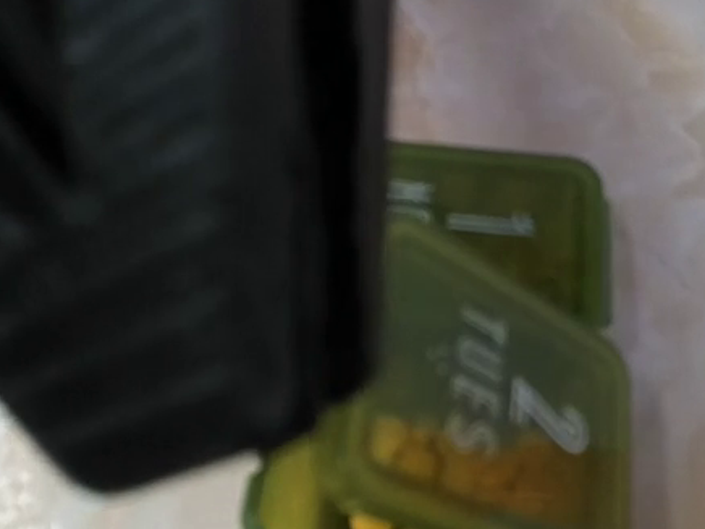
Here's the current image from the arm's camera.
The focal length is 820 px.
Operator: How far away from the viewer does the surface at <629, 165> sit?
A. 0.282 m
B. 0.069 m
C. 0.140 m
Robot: C. 0.140 m
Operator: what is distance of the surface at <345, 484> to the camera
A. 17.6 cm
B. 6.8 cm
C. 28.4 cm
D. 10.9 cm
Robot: B. 6.8 cm
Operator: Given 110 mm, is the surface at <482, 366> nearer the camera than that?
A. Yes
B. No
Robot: A. Yes
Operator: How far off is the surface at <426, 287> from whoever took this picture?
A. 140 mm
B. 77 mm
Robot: B. 77 mm
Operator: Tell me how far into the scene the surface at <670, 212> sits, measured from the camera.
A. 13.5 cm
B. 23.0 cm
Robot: A. 13.5 cm
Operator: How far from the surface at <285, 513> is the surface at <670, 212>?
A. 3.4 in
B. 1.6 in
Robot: A. 3.4 in
